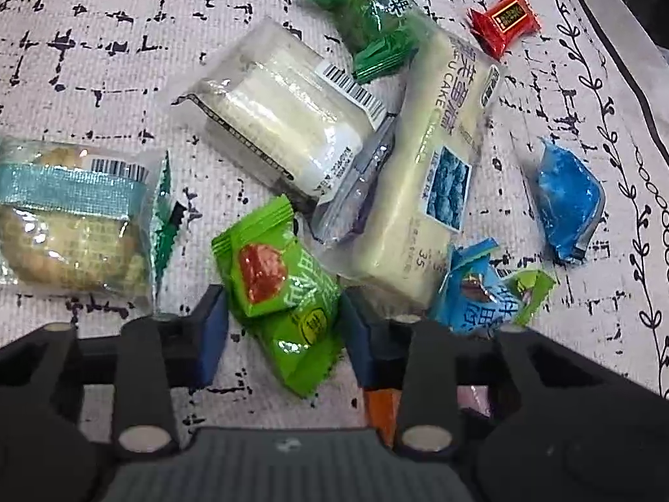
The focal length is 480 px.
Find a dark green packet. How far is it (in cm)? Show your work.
Position in the image: (283, 298)
Edge pixels: (239, 220), (328, 373)
Size in the image = √((328 − 239)² + (373 − 220)²) = 177 px
Actual size ≈ 5.6 cm
Depth = focal length × actual size ÷ size in the image = 480 × 5.6 ÷ 177 = 15.2 cm
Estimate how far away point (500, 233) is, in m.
0.198
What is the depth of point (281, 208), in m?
0.159
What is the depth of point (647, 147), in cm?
25.5
